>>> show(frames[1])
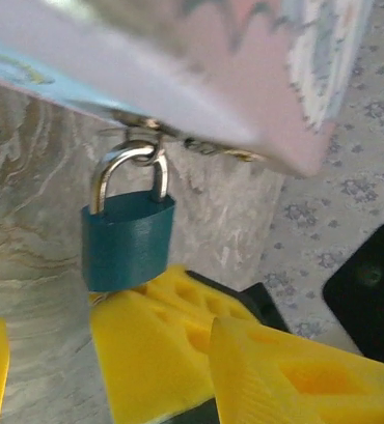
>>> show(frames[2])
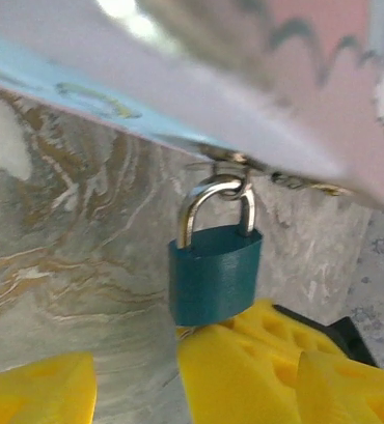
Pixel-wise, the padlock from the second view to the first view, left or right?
Left.
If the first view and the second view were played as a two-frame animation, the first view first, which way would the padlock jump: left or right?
Right.
